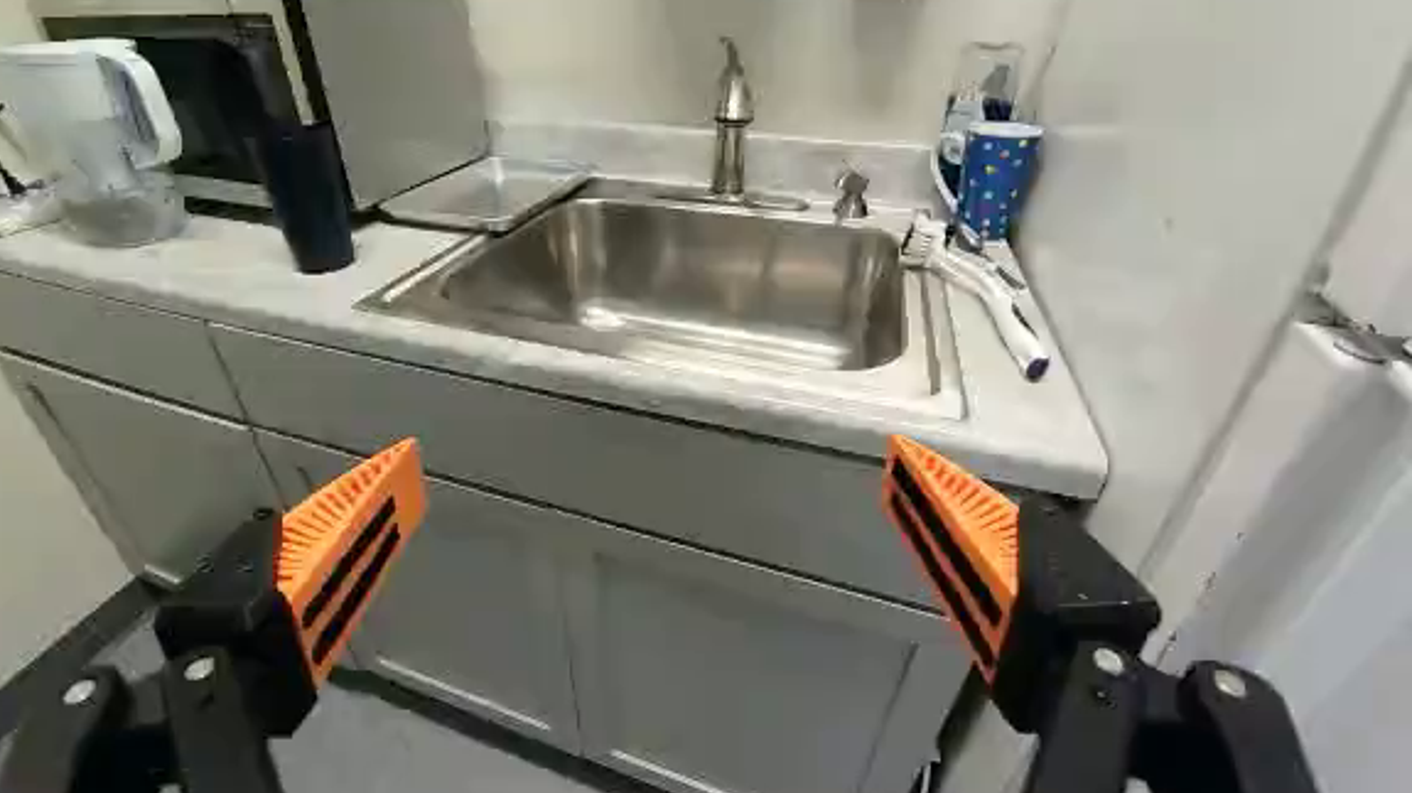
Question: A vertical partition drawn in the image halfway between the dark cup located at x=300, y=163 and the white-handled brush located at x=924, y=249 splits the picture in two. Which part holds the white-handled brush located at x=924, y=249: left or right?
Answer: right

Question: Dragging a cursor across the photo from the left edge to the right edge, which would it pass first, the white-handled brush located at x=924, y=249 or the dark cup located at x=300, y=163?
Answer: the dark cup

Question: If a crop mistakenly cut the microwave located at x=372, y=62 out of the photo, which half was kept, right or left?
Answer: right

